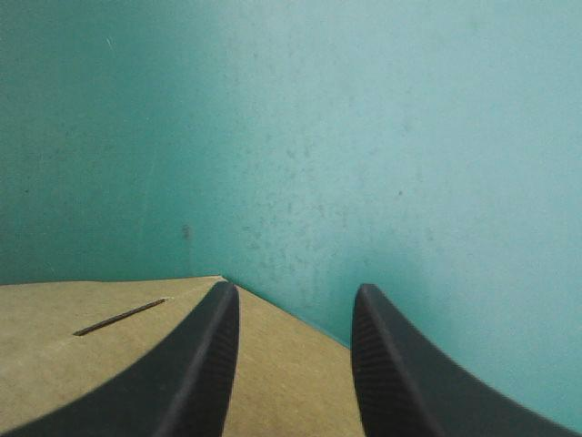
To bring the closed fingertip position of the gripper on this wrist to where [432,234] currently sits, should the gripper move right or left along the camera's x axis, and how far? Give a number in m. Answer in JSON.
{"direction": "right", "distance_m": 0.077}

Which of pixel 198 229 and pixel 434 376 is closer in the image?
pixel 434 376

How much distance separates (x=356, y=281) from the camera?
253 millimetres

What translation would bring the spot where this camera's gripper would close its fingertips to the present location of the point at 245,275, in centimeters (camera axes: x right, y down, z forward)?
(-2.8, 1.4, 14.3)

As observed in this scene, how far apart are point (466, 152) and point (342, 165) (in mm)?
68

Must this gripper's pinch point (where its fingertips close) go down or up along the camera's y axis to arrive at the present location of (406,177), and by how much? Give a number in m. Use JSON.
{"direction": "up", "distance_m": 0.043}

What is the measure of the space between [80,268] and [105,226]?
0.031m

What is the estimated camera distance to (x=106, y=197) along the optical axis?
0.289 metres

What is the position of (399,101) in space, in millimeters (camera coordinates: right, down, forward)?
(63, -55, 259)

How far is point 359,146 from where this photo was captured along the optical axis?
0.856 ft

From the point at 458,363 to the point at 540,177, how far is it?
0.352ft

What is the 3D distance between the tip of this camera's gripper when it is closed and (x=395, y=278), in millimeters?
139

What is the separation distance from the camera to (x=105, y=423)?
2.39 inches

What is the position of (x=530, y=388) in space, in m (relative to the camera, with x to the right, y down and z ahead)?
(0.121, 0.096, 0.228)

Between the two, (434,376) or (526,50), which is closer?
(434,376)

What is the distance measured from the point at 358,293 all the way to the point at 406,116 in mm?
167

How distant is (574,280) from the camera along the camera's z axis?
230 millimetres

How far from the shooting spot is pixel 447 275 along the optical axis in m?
0.243

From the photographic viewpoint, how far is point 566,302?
0.754 ft

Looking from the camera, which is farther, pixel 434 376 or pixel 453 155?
pixel 453 155

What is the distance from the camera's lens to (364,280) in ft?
0.826

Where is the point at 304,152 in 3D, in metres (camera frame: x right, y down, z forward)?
(0.008, -0.027, 0.267)

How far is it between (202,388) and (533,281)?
0.685ft

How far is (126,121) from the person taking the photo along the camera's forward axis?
0.293 metres

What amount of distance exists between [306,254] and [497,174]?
114 millimetres
